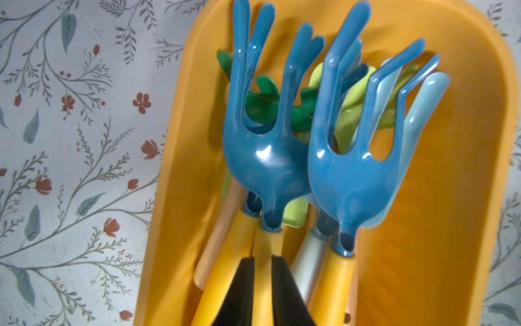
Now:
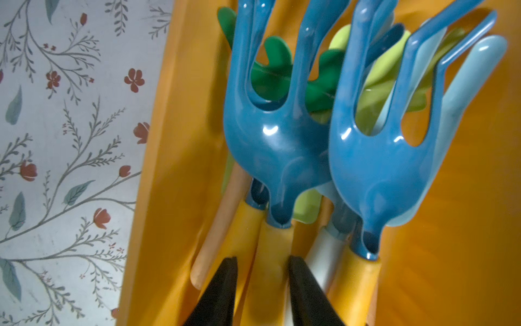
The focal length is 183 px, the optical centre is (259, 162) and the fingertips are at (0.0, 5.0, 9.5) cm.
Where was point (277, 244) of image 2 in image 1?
[269, 246]
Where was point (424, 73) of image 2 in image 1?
[388, 100]
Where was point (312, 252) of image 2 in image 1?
[301, 251]
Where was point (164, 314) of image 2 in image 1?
[171, 313]
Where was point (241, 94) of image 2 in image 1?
[237, 121]
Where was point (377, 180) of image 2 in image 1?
[351, 190]
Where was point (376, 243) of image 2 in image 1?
[352, 242]
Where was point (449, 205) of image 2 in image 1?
[414, 209]
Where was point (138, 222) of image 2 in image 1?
[155, 227]
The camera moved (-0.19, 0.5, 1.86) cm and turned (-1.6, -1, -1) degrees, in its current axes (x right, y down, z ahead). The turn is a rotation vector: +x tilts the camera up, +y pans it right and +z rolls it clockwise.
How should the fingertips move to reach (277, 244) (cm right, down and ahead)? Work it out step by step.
In image 1: (269, 246)
Lens distortion: small
Corrected for the turn = (269, 246) rotated by (1.6, 1, 1) degrees = (271, 240)
Disparity in x = 271 - 277 = -6 px, too small to triangulate
Depth by eye ~ 9.2 cm
Right of the camera ~ 0.9 cm
Down from the camera ~ 3.8 cm
Offset = (right, down, depth) - fingertips = (0.9, 3.8, 9.2) - (0.0, 5.0, 9.5) = (0.9, -1.2, -0.3) cm
Between the fingers? maybe
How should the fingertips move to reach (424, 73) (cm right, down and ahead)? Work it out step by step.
In image 1: (388, 100)
Lens distortion: small
Corrected for the turn = (388, 100) rotated by (1.6, 1, 1) degrees = (395, 96)
Disparity in x = 395 - 424 = -29 px
Pixels from centre = 395 - 259 = 136 px
Depth = (focal length * move right - pixels from centre * move ahead) / disparity = (183 * (-0.19) - 136 * 1.86) / (-29) = (-34.77 - 252.96) / (-29) = -287.73 / (-29) = 9.9 cm
Right of the camera ~ 9.0 cm
Down from the camera ~ -4.6 cm
Offset = (right, down, depth) - fingertips = (9.0, -4.6, 9.9) - (0.0, 5.0, 9.5) = (9.0, -9.6, 0.4) cm
Between the fingers? no
